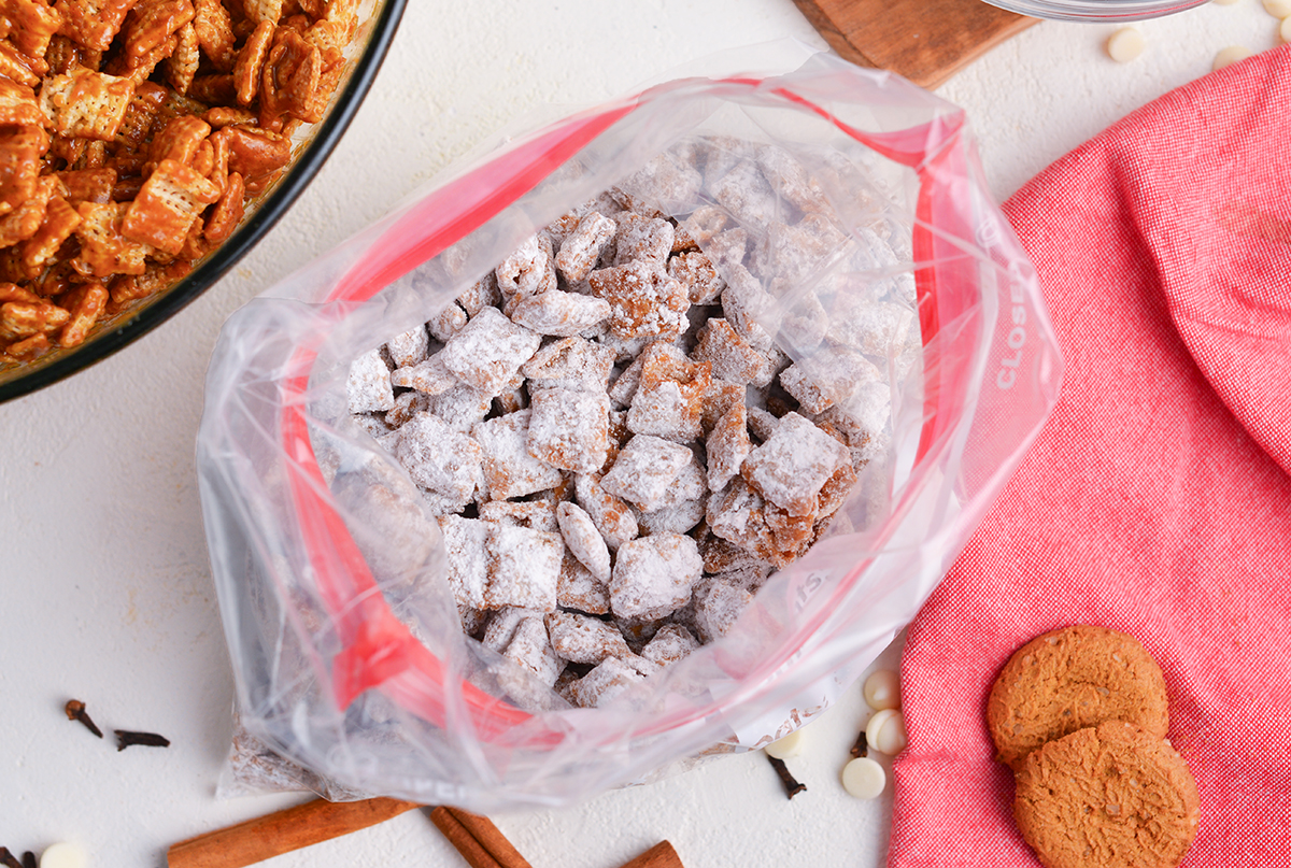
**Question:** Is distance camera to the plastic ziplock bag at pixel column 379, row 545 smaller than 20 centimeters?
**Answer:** Nope.

